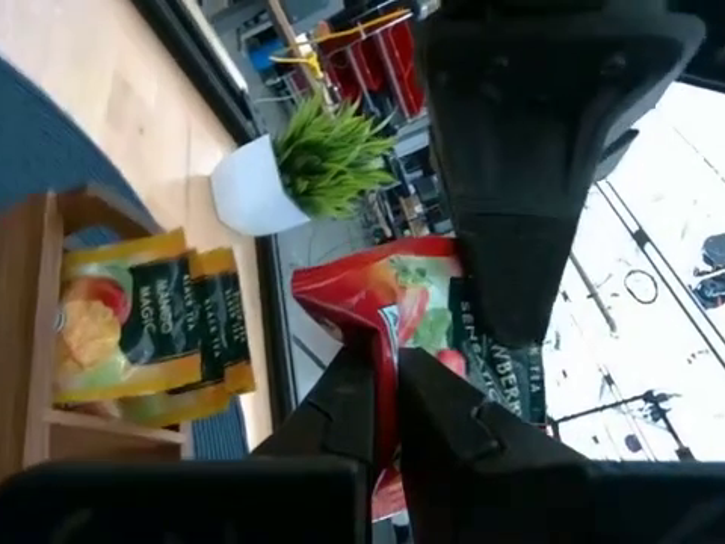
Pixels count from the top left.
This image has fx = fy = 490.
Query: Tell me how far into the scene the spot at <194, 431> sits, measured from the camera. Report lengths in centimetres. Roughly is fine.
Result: Around 28 centimetres.
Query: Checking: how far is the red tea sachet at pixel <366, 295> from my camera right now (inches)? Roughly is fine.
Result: Around 4 inches.
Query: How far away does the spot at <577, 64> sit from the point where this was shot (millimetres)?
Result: Around 115 millimetres.
